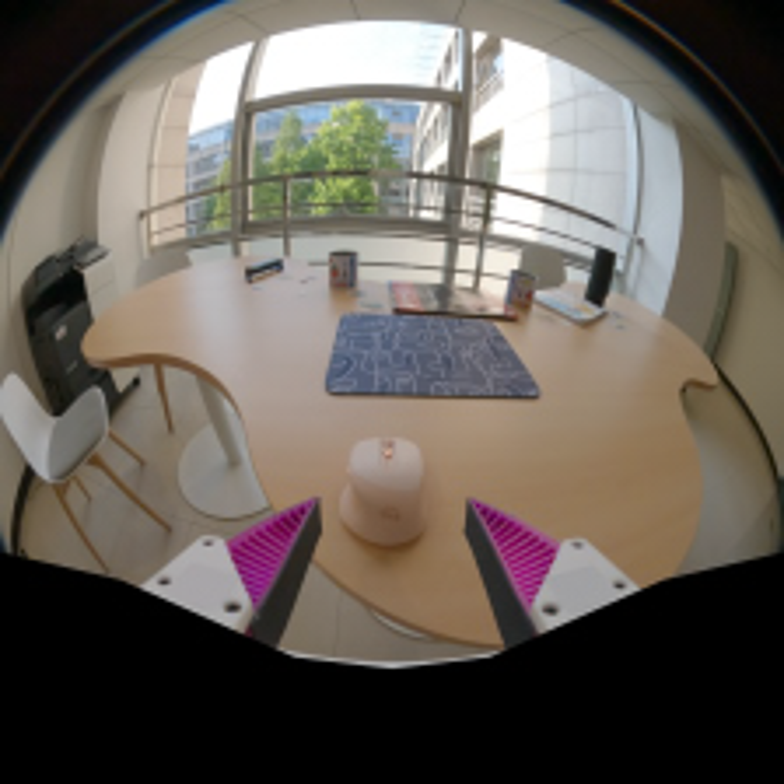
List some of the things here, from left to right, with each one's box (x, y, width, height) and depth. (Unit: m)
1. dark blue patterned mousepad: [326, 315, 213, 84], 0.454 m
2. mug: [329, 252, 28, 35], 0.670 m
3. pink computer mouse: [340, 438, 84, 108], 0.222 m
4. book: [388, 280, 130, 42], 0.650 m
5. mug: [508, 270, 28, 38], 0.663 m
6. white chair: [518, 245, 49, 45], 1.501 m
7. book: [536, 290, 70, 32], 0.764 m

